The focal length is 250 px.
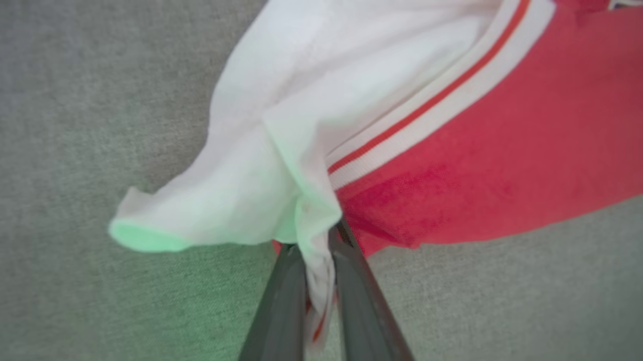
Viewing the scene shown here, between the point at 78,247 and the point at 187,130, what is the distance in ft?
0.21

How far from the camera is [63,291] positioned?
0.09m

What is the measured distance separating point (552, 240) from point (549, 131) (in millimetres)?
63

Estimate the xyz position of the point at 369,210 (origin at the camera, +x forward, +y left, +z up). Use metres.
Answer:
(0.106, -0.023, -0.017)

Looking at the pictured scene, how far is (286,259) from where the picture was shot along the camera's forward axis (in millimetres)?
71

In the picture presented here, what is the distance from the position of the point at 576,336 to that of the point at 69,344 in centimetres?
27.5

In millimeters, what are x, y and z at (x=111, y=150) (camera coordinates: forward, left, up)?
(92, 79, 8)

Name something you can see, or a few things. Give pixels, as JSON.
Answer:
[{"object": "white cuff", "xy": [281, 150]}]

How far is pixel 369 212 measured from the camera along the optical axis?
106mm

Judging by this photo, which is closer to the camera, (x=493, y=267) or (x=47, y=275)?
(x=47, y=275)

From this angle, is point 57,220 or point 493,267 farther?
point 493,267

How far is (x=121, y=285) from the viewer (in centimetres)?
9.5

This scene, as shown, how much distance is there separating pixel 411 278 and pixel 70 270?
0.479 feet

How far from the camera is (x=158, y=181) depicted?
94mm

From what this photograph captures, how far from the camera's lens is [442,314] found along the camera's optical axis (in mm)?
123

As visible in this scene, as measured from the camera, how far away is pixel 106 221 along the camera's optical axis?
0.09m

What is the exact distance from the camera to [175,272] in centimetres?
9.7
